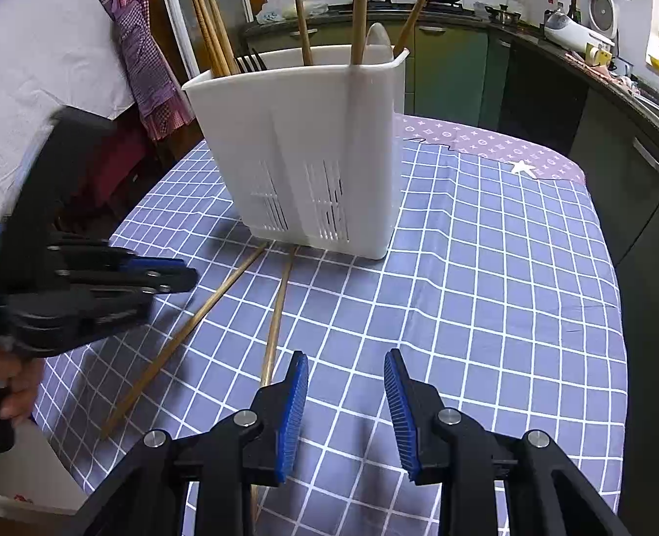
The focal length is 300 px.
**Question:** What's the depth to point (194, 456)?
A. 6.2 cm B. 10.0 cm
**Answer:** A.

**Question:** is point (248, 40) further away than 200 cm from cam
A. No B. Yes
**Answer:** A.

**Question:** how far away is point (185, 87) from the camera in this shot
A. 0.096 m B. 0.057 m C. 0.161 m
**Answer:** C.

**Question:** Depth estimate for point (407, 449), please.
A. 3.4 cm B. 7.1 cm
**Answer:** B.

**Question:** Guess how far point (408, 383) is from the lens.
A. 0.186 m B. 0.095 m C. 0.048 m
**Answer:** B.

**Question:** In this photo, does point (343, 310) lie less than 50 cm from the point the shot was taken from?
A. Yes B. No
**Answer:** A.

